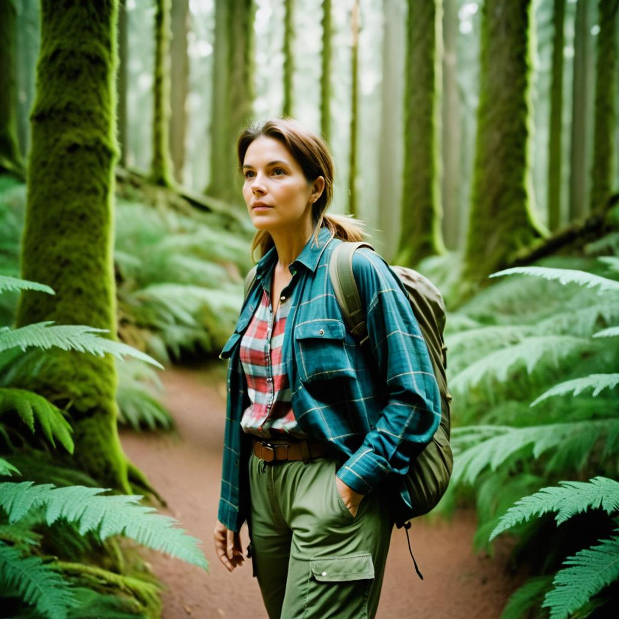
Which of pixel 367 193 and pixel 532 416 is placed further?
pixel 367 193

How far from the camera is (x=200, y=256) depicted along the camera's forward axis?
910 cm

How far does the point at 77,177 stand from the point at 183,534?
269 cm

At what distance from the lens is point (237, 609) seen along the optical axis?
3592 millimetres

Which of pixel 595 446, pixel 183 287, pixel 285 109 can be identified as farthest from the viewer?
pixel 285 109

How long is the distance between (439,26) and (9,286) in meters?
10.4

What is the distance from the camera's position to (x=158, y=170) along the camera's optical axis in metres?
10.6

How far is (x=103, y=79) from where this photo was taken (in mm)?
3859

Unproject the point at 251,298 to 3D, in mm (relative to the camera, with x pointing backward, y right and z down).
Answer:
(-2301, -251, -48)

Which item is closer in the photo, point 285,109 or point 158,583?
point 158,583

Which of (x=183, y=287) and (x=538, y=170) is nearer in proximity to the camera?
(x=183, y=287)

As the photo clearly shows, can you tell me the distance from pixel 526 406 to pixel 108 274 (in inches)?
145

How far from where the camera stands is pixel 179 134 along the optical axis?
49.1ft

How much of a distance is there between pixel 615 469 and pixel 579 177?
12474 millimetres

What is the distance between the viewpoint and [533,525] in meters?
3.81

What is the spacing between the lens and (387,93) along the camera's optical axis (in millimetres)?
17672

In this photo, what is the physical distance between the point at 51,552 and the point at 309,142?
2.70m

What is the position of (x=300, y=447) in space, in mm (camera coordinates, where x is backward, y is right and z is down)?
(-1932, -32, 497)

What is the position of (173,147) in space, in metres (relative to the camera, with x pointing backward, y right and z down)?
(-14.86, -3.79, -4.49)

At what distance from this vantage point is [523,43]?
25.1 ft

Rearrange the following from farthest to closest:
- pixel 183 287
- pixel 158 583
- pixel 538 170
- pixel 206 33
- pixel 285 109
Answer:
pixel 538 170 > pixel 206 33 > pixel 285 109 > pixel 183 287 > pixel 158 583

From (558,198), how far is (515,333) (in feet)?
32.4

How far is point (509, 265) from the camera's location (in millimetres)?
7473
